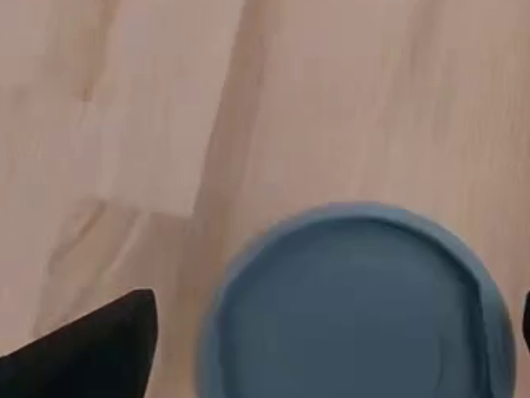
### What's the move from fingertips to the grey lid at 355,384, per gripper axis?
1mm right, 16mm down, 4mm back

